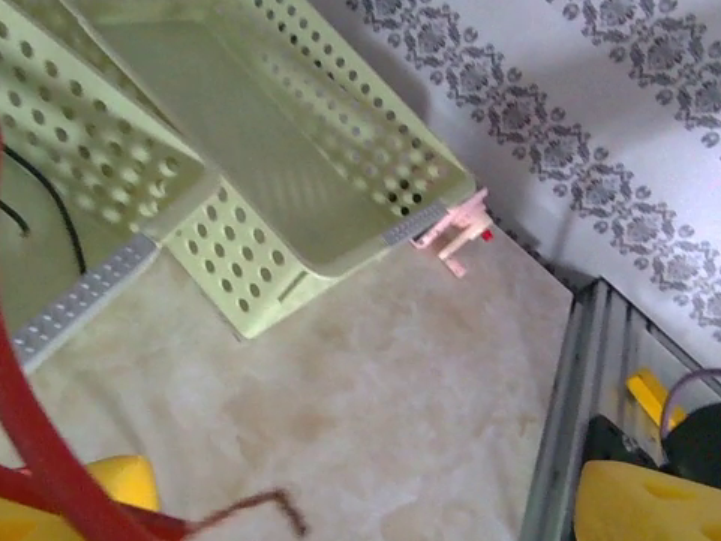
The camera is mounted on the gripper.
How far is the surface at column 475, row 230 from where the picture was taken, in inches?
Around 19.9 inches.
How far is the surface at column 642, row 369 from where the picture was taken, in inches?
Around 21.6 inches.
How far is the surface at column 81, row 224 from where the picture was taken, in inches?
Around 12.8 inches.
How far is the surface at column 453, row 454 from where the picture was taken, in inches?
Around 14.9 inches.
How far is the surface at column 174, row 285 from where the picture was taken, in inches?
Around 13.4 inches.
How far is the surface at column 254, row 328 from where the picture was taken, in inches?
Around 13.2 inches.
